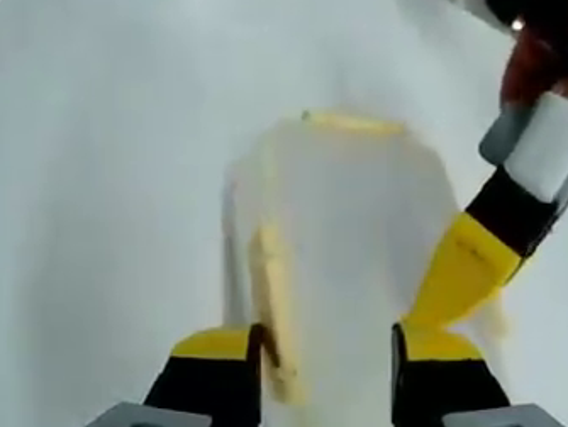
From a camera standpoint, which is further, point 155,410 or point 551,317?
point 551,317

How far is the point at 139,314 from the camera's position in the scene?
16.4cm

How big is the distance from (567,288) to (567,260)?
4.1 cm

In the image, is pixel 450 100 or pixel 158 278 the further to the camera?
pixel 450 100

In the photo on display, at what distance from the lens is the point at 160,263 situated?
179 mm

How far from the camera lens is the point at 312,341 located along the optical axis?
18.8cm

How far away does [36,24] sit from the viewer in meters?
0.206

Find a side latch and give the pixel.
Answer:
[272,309]

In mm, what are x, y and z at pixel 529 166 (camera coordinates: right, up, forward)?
(76, 13, 92)

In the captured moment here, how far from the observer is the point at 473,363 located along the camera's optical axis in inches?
3.14

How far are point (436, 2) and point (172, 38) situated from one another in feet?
1.714

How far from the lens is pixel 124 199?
0.185m

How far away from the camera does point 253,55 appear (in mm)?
273

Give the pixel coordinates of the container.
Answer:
[343,232]

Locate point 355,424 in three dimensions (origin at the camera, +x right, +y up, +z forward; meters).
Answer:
(0.036, -0.119, 0.173)

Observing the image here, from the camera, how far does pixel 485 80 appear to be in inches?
17.12

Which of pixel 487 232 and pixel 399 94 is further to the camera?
pixel 399 94

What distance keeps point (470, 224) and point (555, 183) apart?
32 mm

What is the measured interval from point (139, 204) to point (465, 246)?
0.529ft
